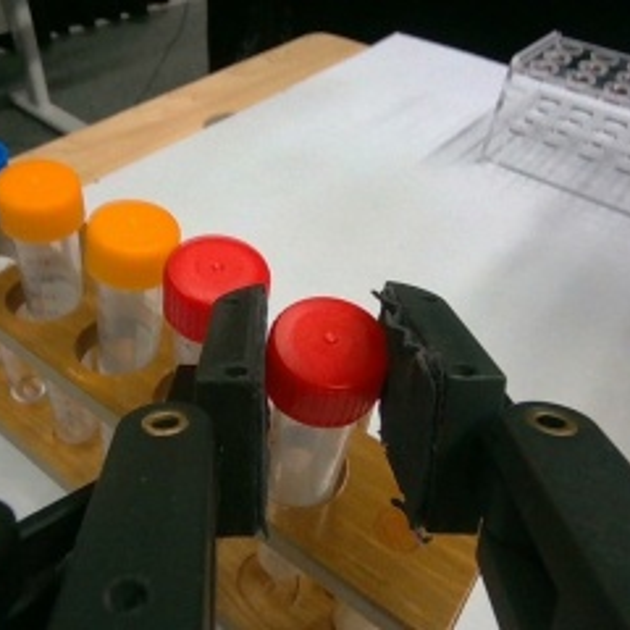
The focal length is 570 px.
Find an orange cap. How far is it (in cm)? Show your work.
Position in the image: (35, 187)
Endpoints: (38, 161), (38, 242)
Span in the image = 242 − 161 = 81 px
True span ≈ 2.1 cm
Distance = focal length × true span / span in the image = 570 × 2.1 / 81 = 14.8 cm
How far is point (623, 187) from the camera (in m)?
0.370
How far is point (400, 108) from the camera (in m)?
0.472
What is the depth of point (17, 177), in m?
0.137
